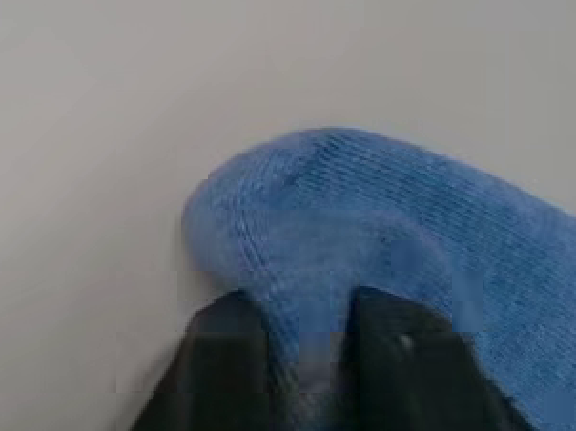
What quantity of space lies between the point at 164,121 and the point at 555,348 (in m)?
0.07

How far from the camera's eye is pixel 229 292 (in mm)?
97

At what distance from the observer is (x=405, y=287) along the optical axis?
106 millimetres

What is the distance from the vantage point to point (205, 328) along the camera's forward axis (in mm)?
82

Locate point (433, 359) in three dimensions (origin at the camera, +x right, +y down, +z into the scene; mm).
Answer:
(14, 14, 74)

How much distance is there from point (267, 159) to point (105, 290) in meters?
0.03

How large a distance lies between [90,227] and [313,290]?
38 mm

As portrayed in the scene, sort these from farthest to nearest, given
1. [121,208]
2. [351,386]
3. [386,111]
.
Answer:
[386,111] > [121,208] > [351,386]

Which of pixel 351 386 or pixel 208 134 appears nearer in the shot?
pixel 351 386

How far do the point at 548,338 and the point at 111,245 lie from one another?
66 mm

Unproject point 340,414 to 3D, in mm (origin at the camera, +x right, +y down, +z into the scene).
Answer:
(6, 22, 85)

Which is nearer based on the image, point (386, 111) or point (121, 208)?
point (121, 208)

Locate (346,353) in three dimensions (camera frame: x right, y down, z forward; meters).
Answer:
(0.006, 0.016, 0.088)

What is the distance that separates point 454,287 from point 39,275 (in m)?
0.06

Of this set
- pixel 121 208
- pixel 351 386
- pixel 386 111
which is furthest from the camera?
pixel 386 111

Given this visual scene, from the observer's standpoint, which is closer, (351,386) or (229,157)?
(351,386)

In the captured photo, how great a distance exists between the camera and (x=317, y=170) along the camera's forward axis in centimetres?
11.3

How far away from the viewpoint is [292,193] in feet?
0.36

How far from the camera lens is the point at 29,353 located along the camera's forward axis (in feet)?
0.32

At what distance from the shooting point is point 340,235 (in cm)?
10.4

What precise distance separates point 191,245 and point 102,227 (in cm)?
1.4

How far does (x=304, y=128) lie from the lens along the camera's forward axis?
13.1 cm

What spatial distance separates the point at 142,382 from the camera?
96mm
